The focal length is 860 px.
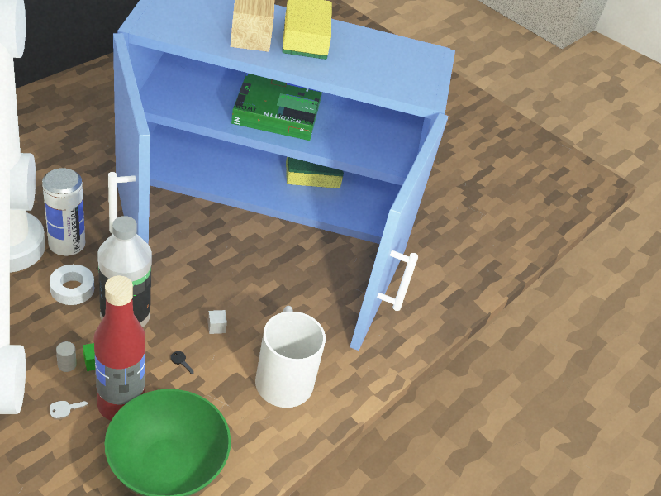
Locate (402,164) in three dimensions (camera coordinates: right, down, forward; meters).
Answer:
(0.111, -0.128, 1.323)

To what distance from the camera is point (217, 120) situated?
1.325m

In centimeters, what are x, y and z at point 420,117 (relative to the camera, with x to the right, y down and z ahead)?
(14.8, -21.5, 141.6)

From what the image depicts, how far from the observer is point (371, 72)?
1.249 metres

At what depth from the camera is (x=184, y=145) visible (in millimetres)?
1474

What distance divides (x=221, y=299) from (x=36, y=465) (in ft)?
1.161

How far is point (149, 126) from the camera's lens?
4.777 feet

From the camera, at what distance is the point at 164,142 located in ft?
4.823

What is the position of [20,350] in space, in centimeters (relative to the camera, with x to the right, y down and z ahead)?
(-35.2, 11.6, 97.2)

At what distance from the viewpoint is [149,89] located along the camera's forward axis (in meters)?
1.350

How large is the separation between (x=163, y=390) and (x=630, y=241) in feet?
6.444

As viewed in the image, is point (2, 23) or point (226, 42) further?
point (226, 42)

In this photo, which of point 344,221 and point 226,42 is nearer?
point 226,42

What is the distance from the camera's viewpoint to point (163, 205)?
4.549 feet

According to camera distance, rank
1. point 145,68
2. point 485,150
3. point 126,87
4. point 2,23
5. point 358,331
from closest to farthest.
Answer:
point 2,23
point 126,87
point 358,331
point 145,68
point 485,150

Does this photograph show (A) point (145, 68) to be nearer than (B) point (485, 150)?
Yes

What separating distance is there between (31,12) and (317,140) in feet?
1.826

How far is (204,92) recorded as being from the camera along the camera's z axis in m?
1.369

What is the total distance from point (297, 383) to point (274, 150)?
38.2cm

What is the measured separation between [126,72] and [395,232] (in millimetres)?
423

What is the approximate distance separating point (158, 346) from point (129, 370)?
0.538 ft

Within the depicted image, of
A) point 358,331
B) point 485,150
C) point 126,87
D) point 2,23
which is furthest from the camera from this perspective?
point 485,150

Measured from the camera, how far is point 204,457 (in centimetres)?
107.5
